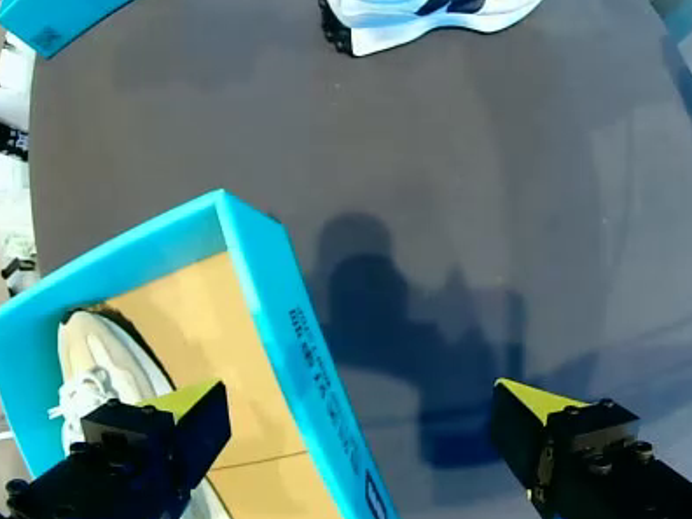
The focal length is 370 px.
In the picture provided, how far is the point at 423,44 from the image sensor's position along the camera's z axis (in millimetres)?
344

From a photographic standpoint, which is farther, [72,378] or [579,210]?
[579,210]

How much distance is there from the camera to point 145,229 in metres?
0.20

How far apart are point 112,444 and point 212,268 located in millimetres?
286

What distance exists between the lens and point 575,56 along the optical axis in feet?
1.09

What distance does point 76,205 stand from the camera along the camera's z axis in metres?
0.36

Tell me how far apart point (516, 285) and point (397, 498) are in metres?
0.25

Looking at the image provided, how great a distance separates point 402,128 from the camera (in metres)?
0.34

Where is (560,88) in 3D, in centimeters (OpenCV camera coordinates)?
(24.1, -19.2, 33.4)

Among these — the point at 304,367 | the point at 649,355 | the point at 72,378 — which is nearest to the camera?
the point at 304,367

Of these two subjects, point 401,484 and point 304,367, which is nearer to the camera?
point 304,367

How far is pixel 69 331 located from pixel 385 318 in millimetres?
309

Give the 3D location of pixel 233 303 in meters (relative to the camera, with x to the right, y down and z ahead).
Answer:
(-0.107, 0.042, 0.339)

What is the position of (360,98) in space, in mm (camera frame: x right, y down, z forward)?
(14, -160, 345)

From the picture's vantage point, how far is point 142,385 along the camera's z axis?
29.6 centimetres

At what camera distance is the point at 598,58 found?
0.33 meters

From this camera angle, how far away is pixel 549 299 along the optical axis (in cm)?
32.6

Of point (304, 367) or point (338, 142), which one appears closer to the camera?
point (304, 367)

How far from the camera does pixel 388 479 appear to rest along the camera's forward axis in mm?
327

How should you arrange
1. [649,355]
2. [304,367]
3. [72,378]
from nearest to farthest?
[304,367] → [72,378] → [649,355]

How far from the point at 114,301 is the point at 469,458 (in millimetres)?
407

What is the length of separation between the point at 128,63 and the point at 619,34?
0.66 meters

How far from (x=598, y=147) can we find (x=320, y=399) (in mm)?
381
